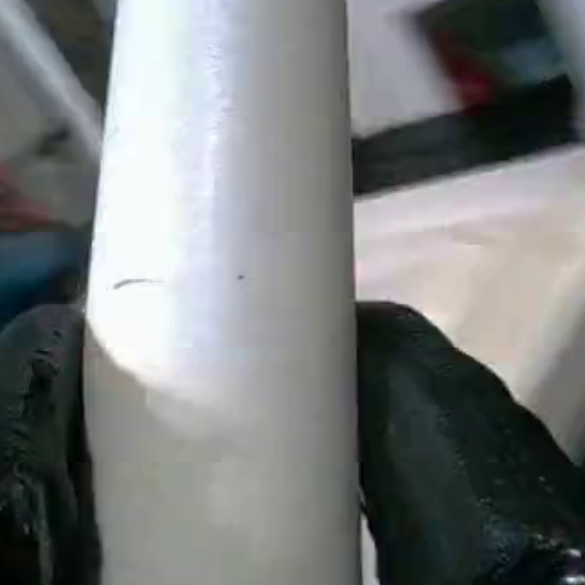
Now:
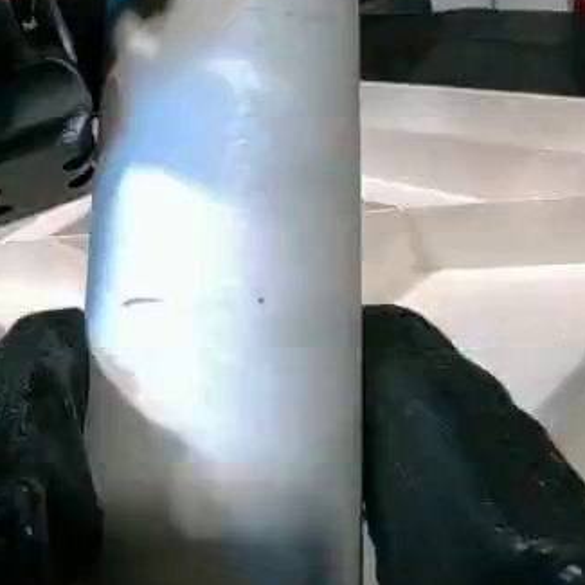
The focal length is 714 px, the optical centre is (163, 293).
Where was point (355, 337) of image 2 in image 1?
on the gripper
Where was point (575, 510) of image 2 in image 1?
on the gripper
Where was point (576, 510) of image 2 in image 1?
on the gripper
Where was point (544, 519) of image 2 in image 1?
on the gripper
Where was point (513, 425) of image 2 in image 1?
on the gripper
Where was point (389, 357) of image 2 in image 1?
on the gripper
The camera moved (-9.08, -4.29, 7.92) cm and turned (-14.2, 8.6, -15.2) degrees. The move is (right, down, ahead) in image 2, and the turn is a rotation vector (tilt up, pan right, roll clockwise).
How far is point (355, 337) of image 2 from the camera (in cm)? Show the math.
Match in image 1: it moves with the camera, so can't triangulate
Depth: about 9.3 cm
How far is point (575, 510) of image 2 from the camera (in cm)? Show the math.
Match in image 1: it moves with the camera, so can't triangulate
Depth: about 6.6 cm
